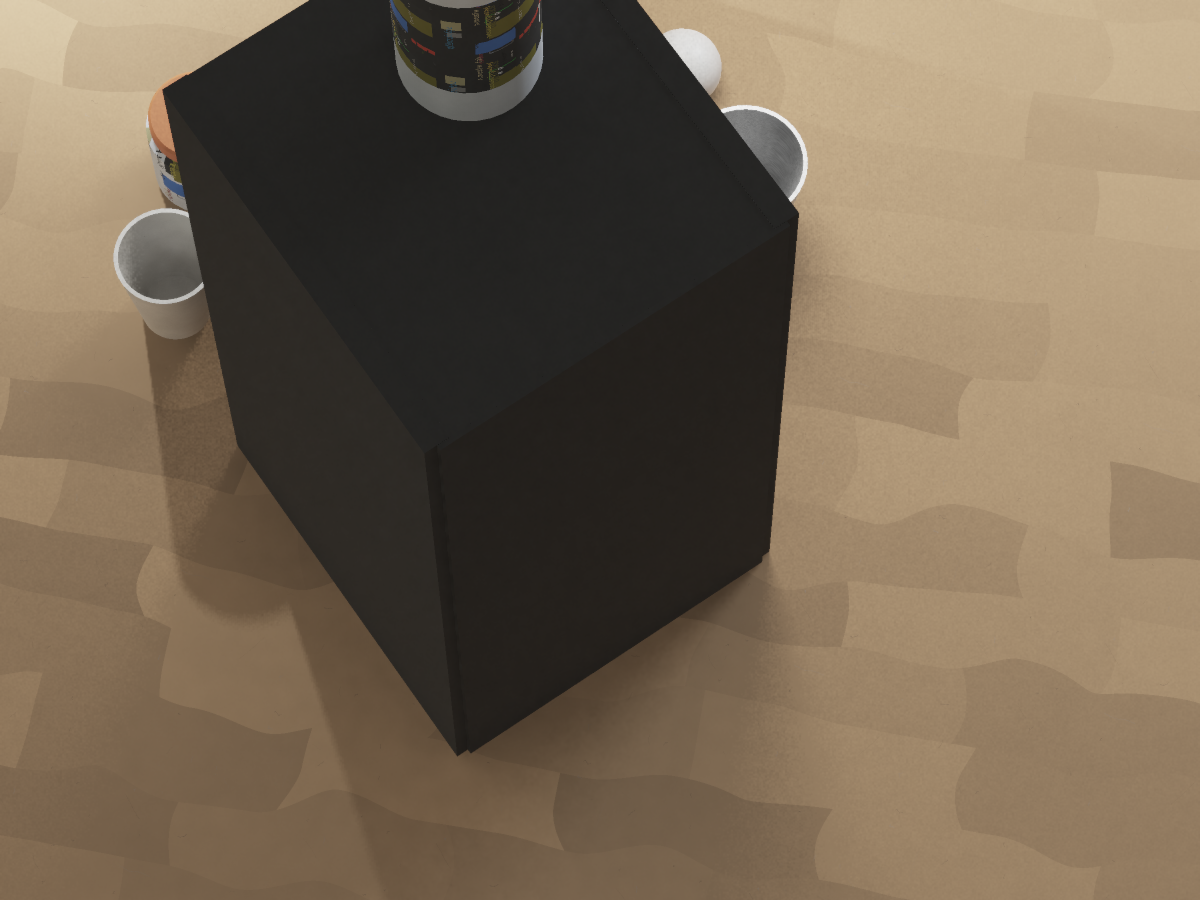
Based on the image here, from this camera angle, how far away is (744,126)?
3.477m

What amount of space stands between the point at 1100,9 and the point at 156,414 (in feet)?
2.471

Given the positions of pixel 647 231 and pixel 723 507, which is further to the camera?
pixel 723 507

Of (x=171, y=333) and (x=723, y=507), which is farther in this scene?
(x=171, y=333)

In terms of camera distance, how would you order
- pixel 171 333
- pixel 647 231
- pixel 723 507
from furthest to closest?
pixel 171 333 > pixel 723 507 > pixel 647 231

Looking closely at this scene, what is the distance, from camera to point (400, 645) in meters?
3.327

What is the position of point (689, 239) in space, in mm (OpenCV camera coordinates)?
(53, -123, 2864)

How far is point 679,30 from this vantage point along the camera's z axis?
3528mm

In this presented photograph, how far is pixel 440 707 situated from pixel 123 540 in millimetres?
280

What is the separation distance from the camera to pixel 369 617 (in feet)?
11.088

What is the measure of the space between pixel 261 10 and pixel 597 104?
29.33 inches

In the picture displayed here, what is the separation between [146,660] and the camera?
3.414 metres

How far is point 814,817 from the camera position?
337.3 centimetres

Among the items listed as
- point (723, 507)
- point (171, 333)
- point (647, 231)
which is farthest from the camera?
point (171, 333)

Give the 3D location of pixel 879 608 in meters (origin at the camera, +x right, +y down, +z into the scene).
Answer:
(0.196, 0.111, 3.425)

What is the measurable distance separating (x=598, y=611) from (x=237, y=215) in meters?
0.498

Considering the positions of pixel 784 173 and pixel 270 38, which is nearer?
pixel 270 38

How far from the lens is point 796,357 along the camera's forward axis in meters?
3.491

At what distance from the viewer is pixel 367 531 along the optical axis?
10.397ft

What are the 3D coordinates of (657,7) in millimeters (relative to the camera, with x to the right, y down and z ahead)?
(42, -325, 3587)

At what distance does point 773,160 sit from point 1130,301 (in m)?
0.276

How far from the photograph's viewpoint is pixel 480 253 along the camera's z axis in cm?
286.2

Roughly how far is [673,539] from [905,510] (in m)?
0.256
